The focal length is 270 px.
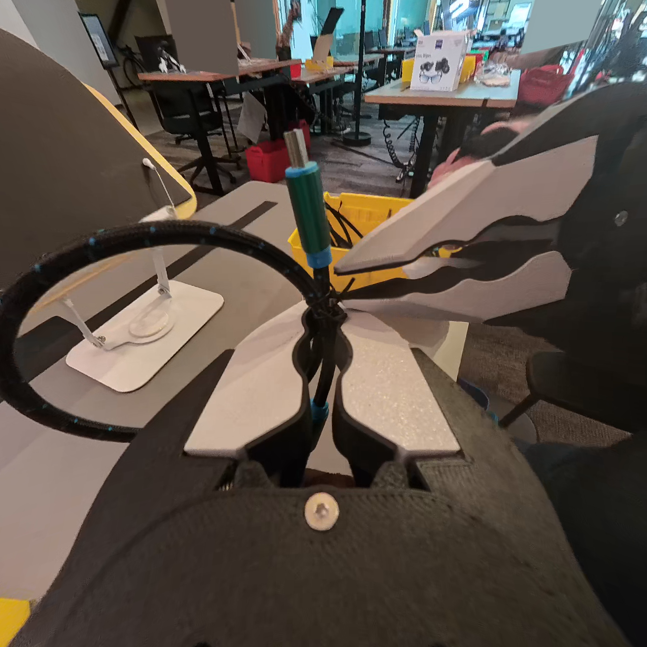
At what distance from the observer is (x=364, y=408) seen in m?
0.072

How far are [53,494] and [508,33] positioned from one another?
566.1 centimetres

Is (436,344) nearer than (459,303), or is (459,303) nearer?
(459,303)

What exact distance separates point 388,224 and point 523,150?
0.163 feet

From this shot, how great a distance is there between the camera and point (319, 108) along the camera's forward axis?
379.7 cm

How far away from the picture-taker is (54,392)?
0.400 meters

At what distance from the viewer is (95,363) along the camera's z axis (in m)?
0.427

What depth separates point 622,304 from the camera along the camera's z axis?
23.1 cm

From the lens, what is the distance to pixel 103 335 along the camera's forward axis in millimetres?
465

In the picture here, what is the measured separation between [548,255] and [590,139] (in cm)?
4.0

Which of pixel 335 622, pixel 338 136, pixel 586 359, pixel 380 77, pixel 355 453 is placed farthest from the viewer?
pixel 380 77

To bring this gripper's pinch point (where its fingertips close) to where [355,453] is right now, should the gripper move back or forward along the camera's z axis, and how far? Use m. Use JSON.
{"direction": "back", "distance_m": 0.072}

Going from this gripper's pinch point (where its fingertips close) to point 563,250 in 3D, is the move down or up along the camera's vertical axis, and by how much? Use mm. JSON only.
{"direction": "up", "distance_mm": 20}

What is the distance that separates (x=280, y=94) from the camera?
2.784 metres

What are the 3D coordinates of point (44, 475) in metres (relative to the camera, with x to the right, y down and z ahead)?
(-0.332, 0.181, 0.323)

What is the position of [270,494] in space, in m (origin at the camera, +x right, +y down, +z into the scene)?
(-0.010, 0.032, 0.051)

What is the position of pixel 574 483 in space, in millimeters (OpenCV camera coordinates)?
(225, 144, 243)

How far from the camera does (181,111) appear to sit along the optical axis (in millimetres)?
2576

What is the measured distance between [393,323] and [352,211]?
284 mm

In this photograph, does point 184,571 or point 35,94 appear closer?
point 184,571

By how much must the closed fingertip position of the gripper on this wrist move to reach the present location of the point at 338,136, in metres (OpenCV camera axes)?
(0.205, -2.613, 3.661)

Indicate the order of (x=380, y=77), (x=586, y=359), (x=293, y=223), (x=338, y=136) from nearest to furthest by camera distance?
1. (x=586, y=359)
2. (x=293, y=223)
3. (x=338, y=136)
4. (x=380, y=77)

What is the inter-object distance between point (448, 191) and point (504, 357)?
4.538ft

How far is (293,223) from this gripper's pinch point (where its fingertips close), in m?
0.632

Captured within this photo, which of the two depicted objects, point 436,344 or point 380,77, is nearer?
point 436,344

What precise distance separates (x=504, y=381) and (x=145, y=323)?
1.289 m

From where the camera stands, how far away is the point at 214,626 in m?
0.037
